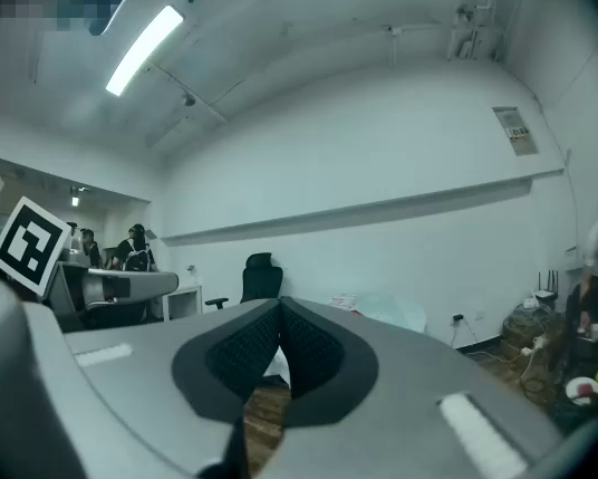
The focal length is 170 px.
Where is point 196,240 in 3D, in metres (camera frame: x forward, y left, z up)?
(2.170, 1.459, -0.043)

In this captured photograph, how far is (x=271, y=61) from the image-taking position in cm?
118.2

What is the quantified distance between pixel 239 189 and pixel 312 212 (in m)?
0.914

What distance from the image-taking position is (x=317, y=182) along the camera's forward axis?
57.71 inches

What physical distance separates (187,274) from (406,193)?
2750mm

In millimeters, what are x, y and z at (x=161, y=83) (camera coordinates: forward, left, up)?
(1094, 1609, 1821)

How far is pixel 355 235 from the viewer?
147.7 cm

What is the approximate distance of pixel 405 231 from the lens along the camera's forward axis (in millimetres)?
1331

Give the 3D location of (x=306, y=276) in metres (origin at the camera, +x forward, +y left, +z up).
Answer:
(1.616, -0.071, -0.353)

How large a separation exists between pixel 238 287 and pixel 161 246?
1749mm

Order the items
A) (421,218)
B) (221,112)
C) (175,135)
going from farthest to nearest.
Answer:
(175,135), (221,112), (421,218)

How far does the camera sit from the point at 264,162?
166.8cm

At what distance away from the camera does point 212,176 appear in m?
1.945

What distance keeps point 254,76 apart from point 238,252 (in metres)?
2.054

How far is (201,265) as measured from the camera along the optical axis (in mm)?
2111

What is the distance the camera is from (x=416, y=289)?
1278 mm

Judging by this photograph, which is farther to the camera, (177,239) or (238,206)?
(177,239)

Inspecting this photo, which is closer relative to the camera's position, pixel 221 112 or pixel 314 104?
pixel 314 104

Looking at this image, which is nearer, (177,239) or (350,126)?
(350,126)

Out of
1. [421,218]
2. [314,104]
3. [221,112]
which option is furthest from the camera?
[221,112]

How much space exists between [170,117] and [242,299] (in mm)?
2739

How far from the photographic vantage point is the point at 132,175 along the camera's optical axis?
190.9cm

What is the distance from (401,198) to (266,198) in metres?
1.229
